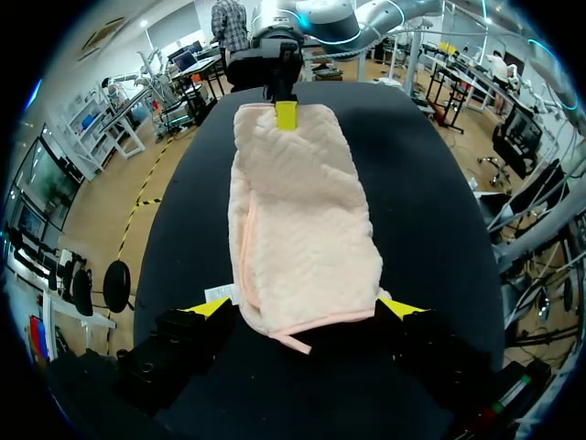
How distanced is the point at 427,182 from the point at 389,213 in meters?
0.12

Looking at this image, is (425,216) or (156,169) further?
(156,169)

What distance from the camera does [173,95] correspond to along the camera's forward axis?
1.56 metres

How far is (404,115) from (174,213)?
2.012 feet

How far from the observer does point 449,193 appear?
292 mm

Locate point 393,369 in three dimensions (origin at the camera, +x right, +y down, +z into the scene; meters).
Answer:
(0.118, 0.183, 0.177)

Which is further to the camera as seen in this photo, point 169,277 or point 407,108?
point 407,108

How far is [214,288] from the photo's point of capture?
0.761 ft

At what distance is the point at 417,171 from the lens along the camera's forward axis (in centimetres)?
31.9

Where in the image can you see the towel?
(307,230)

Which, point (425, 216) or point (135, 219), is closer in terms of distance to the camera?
point (425, 216)

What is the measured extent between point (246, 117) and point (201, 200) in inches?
7.43

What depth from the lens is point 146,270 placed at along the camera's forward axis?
0.27 m

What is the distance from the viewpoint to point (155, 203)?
4.244 feet

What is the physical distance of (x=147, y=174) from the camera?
149.5 cm

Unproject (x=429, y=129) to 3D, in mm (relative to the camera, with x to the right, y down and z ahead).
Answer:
(347, -260, 388)

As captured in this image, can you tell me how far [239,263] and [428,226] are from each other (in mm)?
293

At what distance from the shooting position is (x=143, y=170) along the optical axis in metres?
1.55
